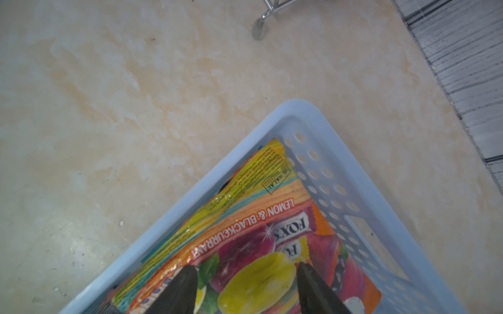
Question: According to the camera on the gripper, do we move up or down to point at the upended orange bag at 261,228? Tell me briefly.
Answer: Up.

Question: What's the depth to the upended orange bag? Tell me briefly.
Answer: Its depth is about 104 mm.

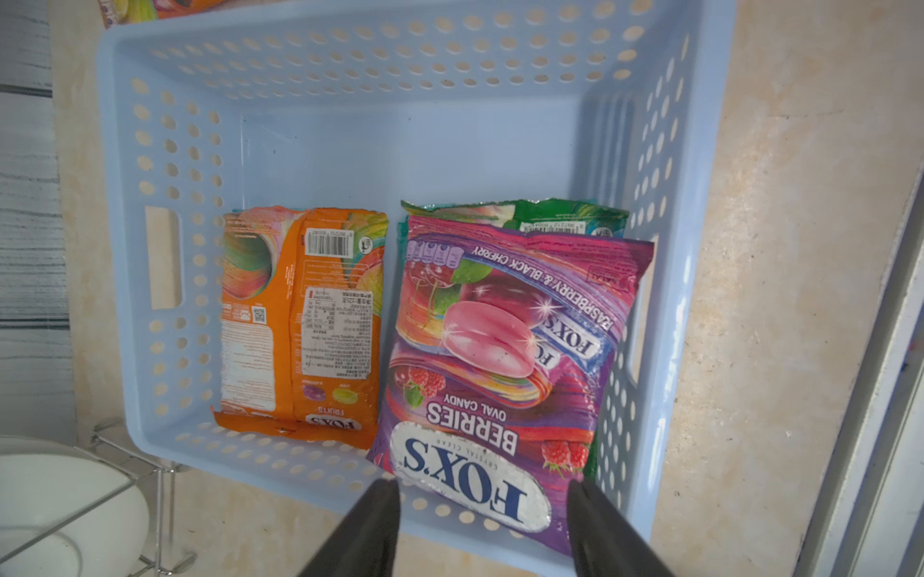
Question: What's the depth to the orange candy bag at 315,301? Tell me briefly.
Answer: Its depth is about 228 mm.

